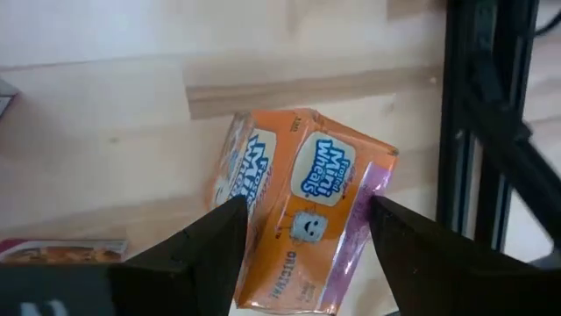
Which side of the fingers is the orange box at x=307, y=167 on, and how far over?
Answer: Left by 0.2 centimetres.
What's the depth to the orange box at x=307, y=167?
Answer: 9.6 centimetres.
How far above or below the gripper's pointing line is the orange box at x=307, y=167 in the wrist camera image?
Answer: Up by 1.9 centimetres.
